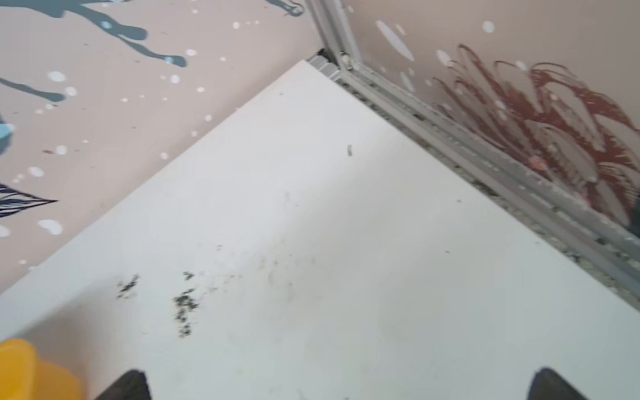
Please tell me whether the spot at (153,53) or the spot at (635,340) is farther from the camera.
The spot at (153,53)
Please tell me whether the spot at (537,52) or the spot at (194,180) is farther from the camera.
The spot at (194,180)
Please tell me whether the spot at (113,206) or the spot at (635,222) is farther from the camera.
The spot at (113,206)
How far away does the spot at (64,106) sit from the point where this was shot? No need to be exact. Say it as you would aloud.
Four hundred sixty-five millimetres
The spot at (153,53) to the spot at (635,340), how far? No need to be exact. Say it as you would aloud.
Five hundred thirty-nine millimetres
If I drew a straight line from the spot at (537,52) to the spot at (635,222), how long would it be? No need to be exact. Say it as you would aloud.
One hundred fifty-seven millimetres
